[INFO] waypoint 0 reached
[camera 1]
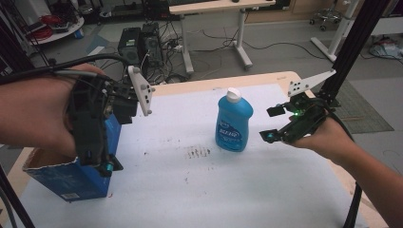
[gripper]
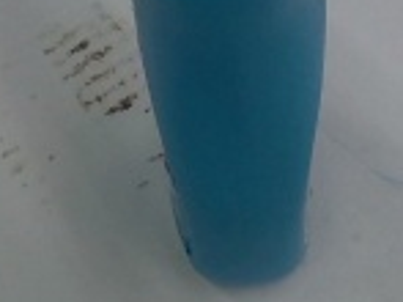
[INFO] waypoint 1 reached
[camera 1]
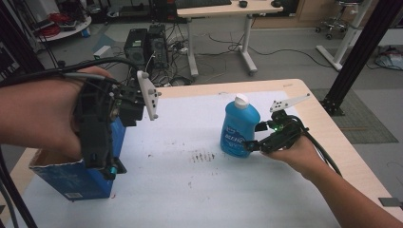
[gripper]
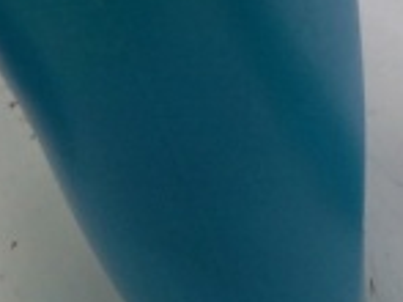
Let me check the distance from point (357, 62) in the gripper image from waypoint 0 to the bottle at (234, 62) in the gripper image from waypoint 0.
16.1cm
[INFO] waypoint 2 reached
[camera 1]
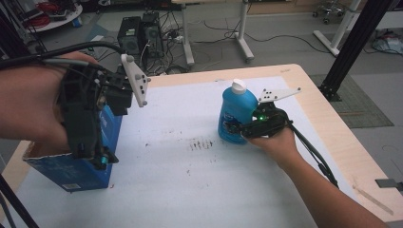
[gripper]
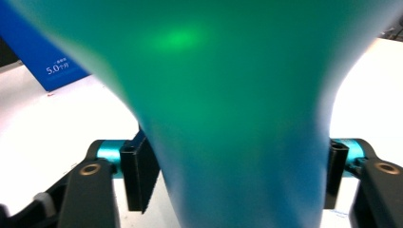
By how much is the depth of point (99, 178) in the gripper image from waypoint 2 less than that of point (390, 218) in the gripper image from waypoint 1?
10.7cm
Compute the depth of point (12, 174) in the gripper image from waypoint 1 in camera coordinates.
21.0cm
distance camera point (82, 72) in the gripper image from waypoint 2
34.2cm
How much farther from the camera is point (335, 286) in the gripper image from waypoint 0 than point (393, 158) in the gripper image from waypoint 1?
3.8cm
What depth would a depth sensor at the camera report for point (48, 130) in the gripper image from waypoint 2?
25.1cm
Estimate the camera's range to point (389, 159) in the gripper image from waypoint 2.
14.7cm
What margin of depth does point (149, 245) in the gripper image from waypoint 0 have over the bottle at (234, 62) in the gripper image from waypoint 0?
10.5cm
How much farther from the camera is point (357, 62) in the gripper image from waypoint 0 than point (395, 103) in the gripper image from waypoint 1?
8.2cm
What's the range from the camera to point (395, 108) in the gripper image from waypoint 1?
19.1cm
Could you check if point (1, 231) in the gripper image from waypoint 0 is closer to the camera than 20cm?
No
